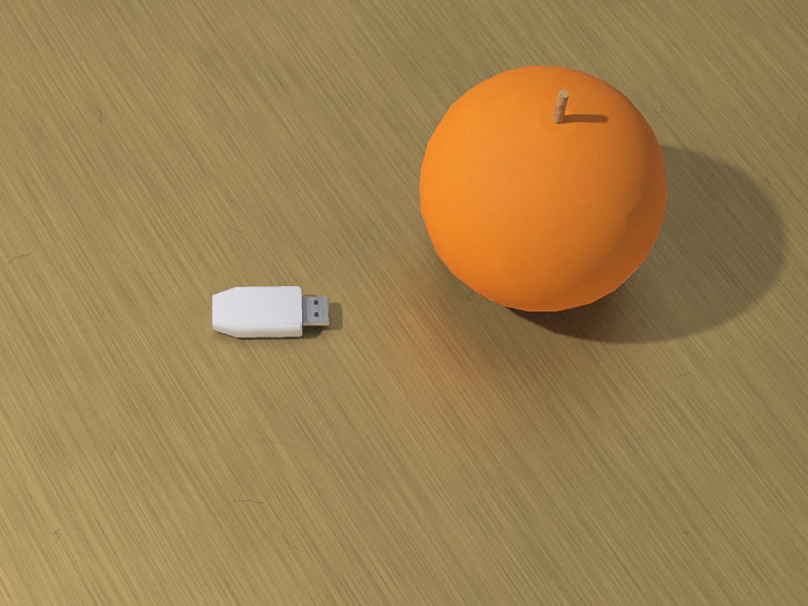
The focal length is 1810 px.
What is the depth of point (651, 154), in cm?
44.2
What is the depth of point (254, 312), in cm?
46.0
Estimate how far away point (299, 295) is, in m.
0.463
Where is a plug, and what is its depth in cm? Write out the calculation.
Position in the image: (267, 311)
Opposite edges: (212, 311), (328, 311)
Size in pixels = 328 - 212 = 116 px
Real size ≈ 3.0 cm
Depth = focal length * real size / size in pixels = 1810 * 3.0 / 116 = 46.8 cm
